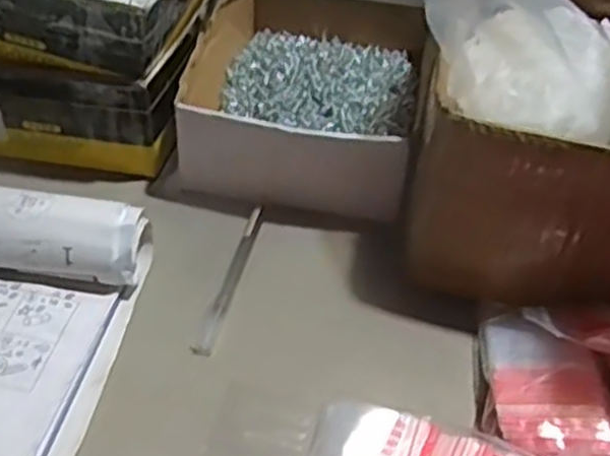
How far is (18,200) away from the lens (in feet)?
1.49

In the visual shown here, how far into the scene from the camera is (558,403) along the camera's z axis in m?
0.39

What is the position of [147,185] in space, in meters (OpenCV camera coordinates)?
(-0.115, -0.031, 0.558)

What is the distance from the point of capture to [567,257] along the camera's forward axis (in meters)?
0.44

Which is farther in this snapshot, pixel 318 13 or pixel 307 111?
pixel 318 13

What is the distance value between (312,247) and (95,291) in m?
0.15

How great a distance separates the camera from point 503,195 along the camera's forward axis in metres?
0.43

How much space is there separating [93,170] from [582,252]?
335 millimetres

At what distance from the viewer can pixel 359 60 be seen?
26.80 inches

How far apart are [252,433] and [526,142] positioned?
20.4 centimetres

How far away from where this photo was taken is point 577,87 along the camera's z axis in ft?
1.54

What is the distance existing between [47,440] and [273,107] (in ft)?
1.10

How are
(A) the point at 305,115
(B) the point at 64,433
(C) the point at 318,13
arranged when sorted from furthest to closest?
(C) the point at 318,13 → (A) the point at 305,115 → (B) the point at 64,433

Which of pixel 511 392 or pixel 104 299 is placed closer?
pixel 511 392

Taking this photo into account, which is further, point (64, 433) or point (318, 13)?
point (318, 13)

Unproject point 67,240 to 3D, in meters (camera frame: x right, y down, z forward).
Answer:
(-0.139, 0.007, 0.442)

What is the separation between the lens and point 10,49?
0.53m

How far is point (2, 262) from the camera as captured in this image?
447 mm

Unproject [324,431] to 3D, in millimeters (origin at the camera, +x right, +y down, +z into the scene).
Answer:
(10, 105, 394)

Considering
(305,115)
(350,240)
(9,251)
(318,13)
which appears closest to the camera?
(9,251)

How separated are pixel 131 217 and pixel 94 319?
0.06 m

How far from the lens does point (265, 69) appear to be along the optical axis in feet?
2.14

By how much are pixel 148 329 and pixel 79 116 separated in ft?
0.60
